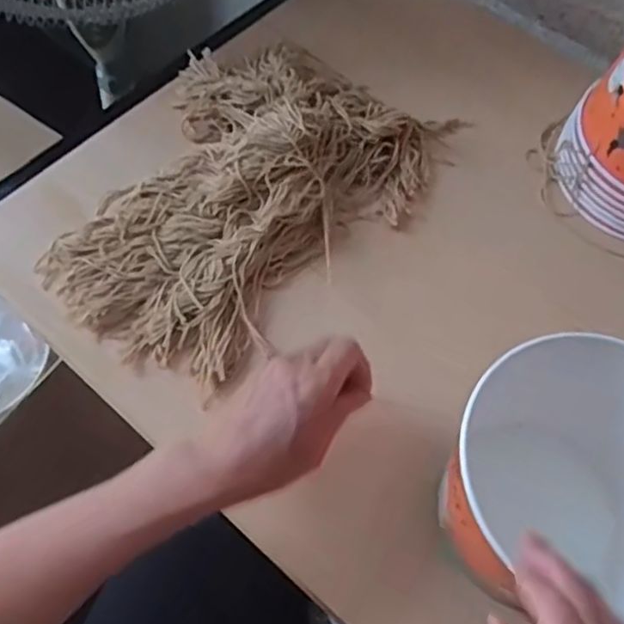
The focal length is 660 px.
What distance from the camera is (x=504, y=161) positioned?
642 millimetres

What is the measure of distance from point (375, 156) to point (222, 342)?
23.1 centimetres

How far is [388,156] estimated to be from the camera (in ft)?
2.035

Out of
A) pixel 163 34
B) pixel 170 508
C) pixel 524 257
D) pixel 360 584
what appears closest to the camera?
pixel 170 508

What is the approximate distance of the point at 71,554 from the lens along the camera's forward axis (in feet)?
1.147

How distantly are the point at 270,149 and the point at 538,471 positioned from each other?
1.108ft

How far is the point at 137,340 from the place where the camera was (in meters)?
0.529

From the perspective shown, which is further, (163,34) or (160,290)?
(163,34)

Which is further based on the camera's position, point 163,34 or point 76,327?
point 163,34

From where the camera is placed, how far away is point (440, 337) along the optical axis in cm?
57.3

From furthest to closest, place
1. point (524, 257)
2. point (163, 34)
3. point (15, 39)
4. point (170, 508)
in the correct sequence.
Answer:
point (15, 39)
point (163, 34)
point (524, 257)
point (170, 508)

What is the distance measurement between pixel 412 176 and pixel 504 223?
3.74 inches

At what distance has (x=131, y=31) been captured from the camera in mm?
962

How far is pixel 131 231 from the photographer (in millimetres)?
557

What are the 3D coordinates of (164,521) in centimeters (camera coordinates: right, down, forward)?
(-8.3, 11.7, 37.1)

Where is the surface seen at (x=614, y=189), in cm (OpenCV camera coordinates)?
(27.1, -11.0, 59.3)

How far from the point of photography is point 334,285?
0.576 meters

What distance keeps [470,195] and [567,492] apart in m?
0.285

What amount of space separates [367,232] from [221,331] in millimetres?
165

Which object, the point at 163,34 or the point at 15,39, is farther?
the point at 15,39

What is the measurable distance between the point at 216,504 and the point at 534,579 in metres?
0.179

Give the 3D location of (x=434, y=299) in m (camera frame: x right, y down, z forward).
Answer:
(0.108, -0.011, 0.585)

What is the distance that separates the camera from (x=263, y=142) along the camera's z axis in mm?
575
